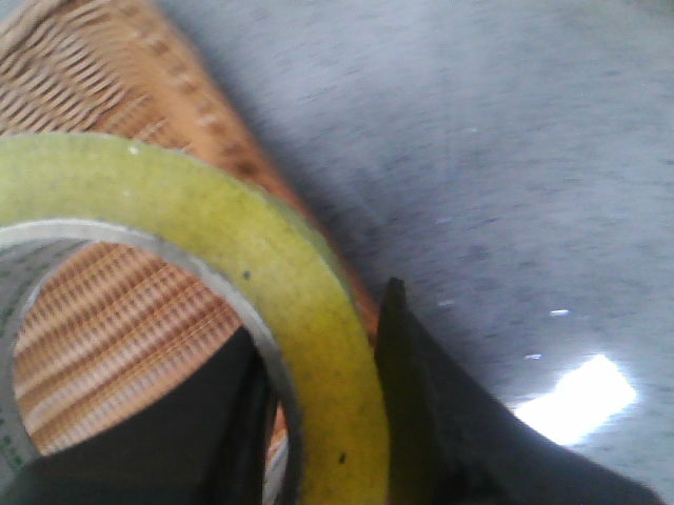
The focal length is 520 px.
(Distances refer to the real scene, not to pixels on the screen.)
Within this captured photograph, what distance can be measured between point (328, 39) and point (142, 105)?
0.113 metres

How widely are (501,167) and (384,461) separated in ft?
0.644

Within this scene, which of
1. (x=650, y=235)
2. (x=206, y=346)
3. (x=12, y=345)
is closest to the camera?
(x=12, y=345)

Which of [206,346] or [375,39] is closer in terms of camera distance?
[206,346]

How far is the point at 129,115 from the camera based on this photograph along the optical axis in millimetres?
300

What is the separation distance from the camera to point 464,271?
0.256 metres

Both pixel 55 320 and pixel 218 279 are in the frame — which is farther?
pixel 55 320

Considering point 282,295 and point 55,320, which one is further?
point 55,320

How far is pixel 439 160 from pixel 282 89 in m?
0.099

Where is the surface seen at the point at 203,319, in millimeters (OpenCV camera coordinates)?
(-70, 47, 270)

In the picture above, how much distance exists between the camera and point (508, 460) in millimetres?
64

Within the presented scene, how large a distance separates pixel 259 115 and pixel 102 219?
22.0 centimetres

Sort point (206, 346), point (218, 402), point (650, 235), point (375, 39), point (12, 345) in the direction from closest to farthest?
1. point (218, 402)
2. point (12, 345)
3. point (650, 235)
4. point (206, 346)
5. point (375, 39)

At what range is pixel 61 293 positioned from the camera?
29.4 centimetres

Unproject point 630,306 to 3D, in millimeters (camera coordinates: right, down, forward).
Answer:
(133, 35, 236)

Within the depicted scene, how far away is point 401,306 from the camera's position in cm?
11.3

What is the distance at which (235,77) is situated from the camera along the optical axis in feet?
1.001

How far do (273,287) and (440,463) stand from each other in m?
0.040

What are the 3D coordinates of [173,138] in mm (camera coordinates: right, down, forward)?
(-92, -51, 289)

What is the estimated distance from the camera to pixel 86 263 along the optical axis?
29.3 cm

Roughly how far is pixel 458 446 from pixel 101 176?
0.069 meters

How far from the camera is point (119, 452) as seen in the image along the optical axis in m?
0.062

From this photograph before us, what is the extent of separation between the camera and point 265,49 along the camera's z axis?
303mm
